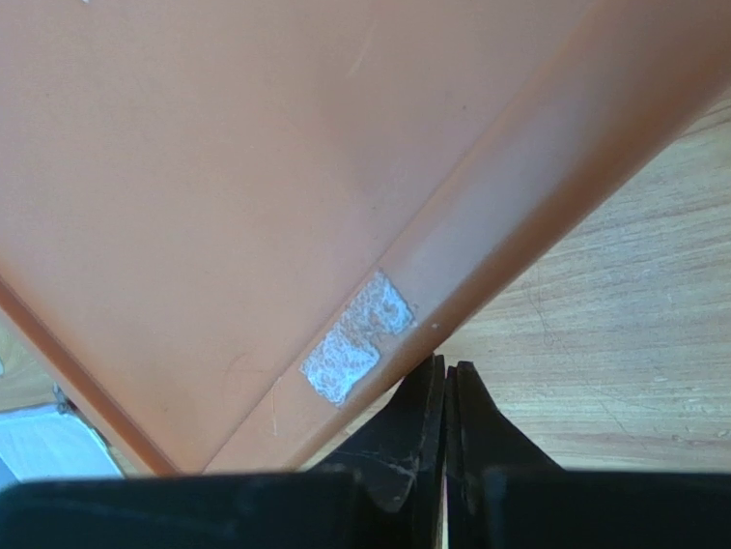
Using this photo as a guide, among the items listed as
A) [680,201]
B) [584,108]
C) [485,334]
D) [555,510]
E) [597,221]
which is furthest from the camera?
[485,334]

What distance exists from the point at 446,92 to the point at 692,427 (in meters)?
0.214

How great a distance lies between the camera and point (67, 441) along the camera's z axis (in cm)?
68.8

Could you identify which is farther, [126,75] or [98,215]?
[98,215]

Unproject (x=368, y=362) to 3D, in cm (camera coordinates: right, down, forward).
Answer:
(0.1, 1.5, 10.7)

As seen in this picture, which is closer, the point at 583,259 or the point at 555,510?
the point at 555,510

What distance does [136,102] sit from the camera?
12.0cm

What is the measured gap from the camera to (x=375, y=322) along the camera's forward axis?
0.102 m

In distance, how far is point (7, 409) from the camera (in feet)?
2.523

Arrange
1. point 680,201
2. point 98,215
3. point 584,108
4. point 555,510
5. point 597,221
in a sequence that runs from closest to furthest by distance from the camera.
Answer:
point 555,510, point 584,108, point 98,215, point 680,201, point 597,221

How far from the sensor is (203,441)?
0.536 feet

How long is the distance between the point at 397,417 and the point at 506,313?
177 millimetres

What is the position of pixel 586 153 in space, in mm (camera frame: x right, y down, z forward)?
(27, -15, 73)

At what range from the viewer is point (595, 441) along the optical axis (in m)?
0.268

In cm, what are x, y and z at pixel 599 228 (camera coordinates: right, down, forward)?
(8.8, -1.7, 22.4)

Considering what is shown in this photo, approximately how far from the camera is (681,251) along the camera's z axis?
208 mm

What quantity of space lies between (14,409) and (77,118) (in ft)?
2.393

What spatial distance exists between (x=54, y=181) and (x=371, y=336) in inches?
3.47

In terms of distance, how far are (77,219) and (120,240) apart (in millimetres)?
14

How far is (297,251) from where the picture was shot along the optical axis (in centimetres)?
11.1

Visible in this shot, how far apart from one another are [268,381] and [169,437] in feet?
0.185

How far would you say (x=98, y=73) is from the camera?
12.3cm

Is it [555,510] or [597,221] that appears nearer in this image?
[555,510]
